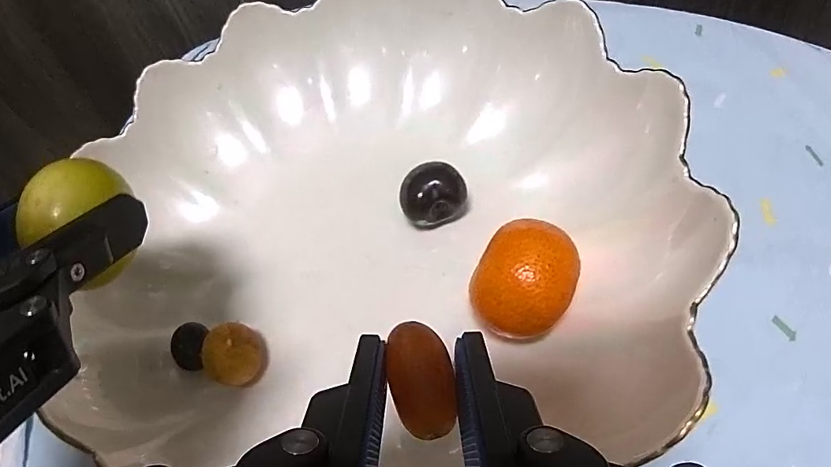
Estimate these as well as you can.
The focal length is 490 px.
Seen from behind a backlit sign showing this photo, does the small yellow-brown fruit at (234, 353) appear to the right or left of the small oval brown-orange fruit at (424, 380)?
right
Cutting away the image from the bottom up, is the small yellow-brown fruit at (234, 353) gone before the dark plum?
yes
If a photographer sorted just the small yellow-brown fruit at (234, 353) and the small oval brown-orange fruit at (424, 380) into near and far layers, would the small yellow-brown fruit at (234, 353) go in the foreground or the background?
the background
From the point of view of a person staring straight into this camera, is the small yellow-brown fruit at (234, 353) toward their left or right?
right
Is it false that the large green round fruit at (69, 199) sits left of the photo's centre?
no
